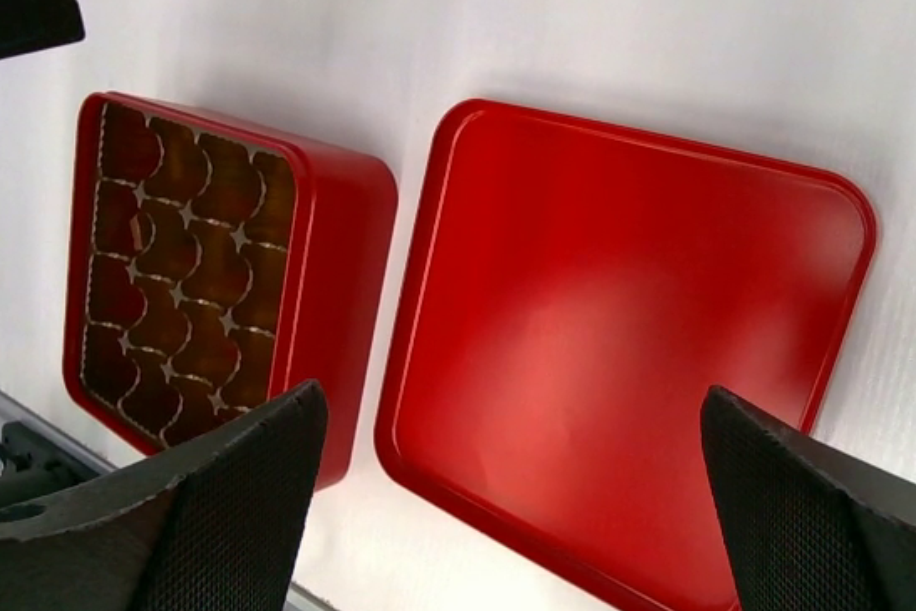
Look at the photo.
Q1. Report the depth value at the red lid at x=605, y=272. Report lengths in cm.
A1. 26.7 cm

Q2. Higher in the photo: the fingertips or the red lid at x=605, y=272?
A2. the red lid at x=605, y=272

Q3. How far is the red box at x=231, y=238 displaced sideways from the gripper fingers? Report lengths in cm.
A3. 14.1 cm left

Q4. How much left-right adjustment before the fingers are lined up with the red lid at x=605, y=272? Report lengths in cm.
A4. 3.6 cm right

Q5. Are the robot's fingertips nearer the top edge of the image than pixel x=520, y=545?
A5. yes

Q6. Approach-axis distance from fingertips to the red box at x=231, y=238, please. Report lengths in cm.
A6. 15.4 cm

